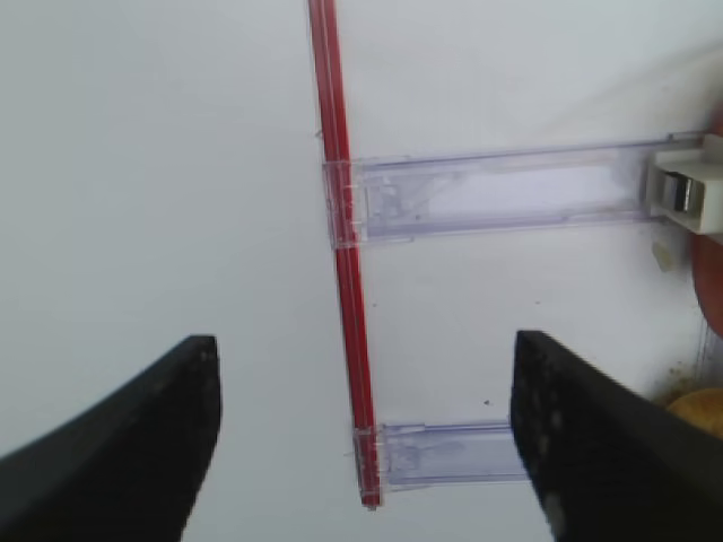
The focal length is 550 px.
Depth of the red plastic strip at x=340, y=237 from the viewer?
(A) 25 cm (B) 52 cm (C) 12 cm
A
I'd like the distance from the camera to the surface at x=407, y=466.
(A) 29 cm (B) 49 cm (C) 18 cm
A
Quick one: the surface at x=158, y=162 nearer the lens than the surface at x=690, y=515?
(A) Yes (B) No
B
